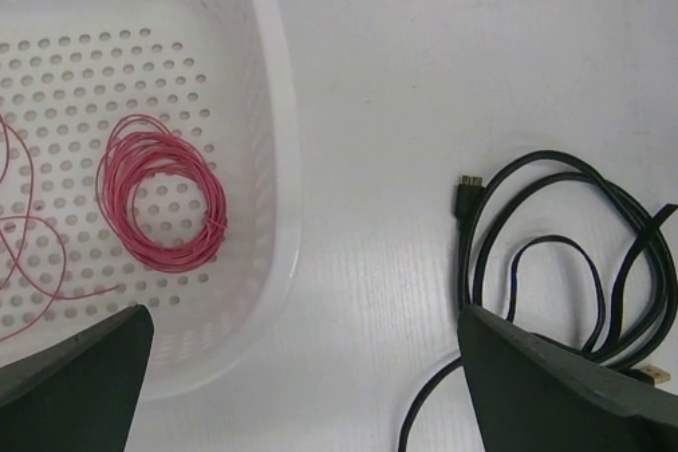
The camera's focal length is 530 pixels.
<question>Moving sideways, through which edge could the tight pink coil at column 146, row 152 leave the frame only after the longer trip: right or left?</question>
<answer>Right.</answer>
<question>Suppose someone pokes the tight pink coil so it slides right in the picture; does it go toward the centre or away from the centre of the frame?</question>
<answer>Toward the centre.</answer>
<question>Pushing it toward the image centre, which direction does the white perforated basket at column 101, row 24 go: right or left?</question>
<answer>Right.</answer>
